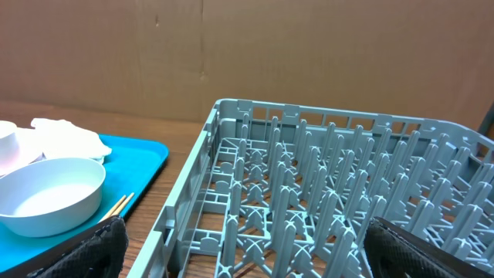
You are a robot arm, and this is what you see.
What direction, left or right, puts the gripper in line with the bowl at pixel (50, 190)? left
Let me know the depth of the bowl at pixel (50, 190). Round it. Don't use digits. thirty-four centimetres
